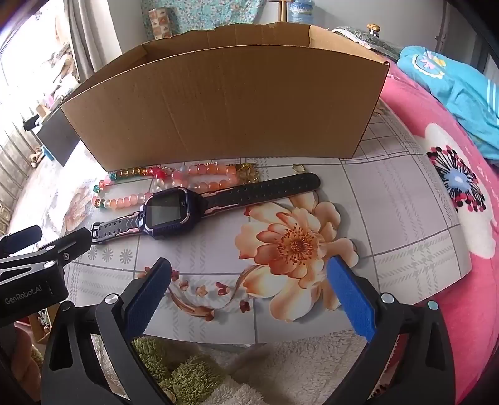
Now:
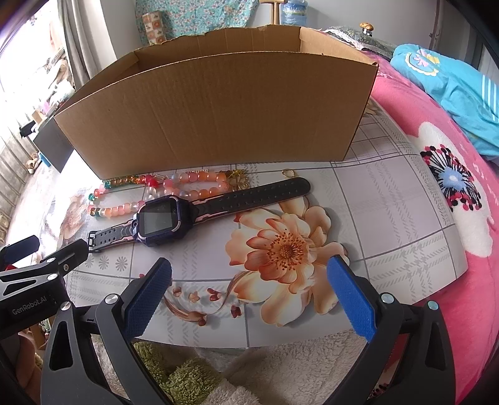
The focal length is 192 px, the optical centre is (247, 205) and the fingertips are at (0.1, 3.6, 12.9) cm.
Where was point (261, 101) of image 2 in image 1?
[275, 94]
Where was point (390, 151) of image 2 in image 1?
[398, 150]
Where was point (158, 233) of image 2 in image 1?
[166, 225]
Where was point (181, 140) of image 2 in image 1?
[192, 132]
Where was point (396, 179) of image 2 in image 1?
[404, 178]
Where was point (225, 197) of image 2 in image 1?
[235, 190]
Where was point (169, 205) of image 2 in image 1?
[177, 197]
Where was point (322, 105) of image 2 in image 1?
[334, 101]
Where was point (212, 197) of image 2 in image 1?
[222, 189]
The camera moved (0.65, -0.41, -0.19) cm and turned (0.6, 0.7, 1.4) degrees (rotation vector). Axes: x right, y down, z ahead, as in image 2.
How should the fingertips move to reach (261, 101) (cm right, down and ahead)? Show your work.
Match in image 1: (275, 94)
Lens distortion: too large to triangulate
Depth by eye ≈ 13.6 cm
Right of the camera ≈ 1.1 cm
Down from the camera ≈ -8.3 cm
Offset = (right, down, depth) - fingertips = (1.1, -8.3, 13.6) - (0.1, 3.6, 12.9) = (1.0, -11.9, 0.7) cm
Between the fingers? no
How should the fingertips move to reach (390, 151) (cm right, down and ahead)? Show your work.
Match in image 1: (398, 150)
Lens distortion: too large to triangulate
Depth by eye ≈ 17.7 cm
Right of the camera ≈ 17.3 cm
Down from the camera ≈ -6.6 cm
Offset = (right, down, depth) - fingertips = (17.3, -6.6, 17.7) - (0.1, 3.6, 12.9) = (17.2, -10.2, 4.8) cm
Between the fingers? no
